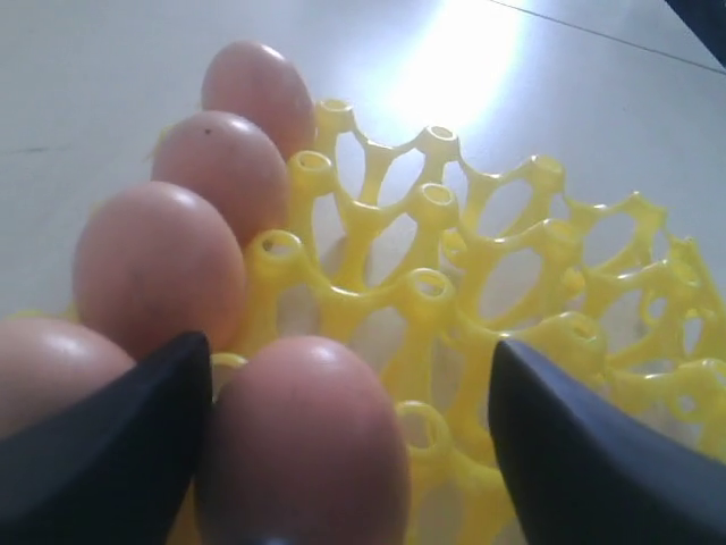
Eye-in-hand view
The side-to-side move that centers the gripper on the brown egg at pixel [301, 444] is 1.2 centimeters left.
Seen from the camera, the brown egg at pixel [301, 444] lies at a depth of 9.5 centimeters.
